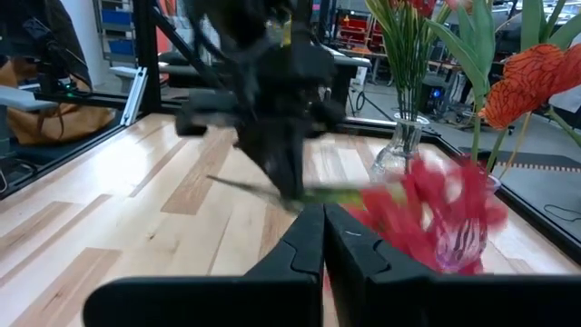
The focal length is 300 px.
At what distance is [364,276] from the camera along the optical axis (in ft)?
0.20

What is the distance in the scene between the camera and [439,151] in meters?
0.74

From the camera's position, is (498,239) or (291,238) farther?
(498,239)

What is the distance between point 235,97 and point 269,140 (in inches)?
2.02

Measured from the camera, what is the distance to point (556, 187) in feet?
9.46

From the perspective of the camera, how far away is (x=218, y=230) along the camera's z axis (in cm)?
35.8

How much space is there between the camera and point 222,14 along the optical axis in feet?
0.83

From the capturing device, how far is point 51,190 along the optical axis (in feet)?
1.29

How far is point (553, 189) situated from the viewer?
285.5cm

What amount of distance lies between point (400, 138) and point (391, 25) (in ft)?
0.50

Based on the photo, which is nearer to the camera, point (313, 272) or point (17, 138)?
point (313, 272)

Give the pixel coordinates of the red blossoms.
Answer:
(413, 218)

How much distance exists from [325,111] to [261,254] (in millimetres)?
177

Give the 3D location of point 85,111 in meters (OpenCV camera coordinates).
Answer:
(-0.987, -0.258, 1.352)

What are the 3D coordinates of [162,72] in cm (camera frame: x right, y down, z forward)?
(-47.4, -33.3, 102.6)

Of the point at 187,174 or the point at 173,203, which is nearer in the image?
the point at 173,203

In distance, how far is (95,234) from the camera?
1.069 ft

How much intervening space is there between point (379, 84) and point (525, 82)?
14.060 ft
